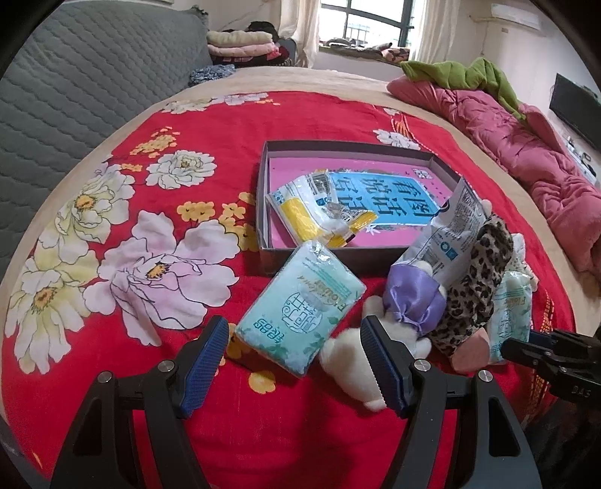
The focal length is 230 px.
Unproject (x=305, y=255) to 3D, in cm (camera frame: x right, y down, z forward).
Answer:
(0.6, -0.2, 14.4)

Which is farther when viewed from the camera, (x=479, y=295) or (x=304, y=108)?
(x=304, y=108)

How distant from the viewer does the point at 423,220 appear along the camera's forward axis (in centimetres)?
24.9

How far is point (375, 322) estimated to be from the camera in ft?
0.345

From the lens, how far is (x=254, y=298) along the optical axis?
0.546 ft

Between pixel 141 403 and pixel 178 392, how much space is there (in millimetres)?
17

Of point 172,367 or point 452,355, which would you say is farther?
point 452,355

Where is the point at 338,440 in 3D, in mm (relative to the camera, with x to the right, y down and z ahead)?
(27, 116, 112)

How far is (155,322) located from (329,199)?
0.196 metres

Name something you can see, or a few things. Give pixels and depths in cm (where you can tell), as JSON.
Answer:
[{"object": "teal tissue pack", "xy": [301, 309], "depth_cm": 13.4}, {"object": "yellow-white packet", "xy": [312, 211], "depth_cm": 22.0}, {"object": "purple bow", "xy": [414, 297], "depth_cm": 13.2}, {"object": "grey quilted headboard", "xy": [75, 75]}, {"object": "foil pouch", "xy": [451, 226], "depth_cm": 15.3}, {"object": "pink quilt", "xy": [526, 158]}]

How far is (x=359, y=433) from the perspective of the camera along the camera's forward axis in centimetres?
11.6

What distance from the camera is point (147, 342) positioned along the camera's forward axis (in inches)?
5.48

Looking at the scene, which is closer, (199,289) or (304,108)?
(199,289)

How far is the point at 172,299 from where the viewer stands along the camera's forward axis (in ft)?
0.480

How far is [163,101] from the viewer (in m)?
0.598

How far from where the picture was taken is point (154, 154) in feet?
0.999

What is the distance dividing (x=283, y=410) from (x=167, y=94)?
111.7cm

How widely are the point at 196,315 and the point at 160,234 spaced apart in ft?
0.386
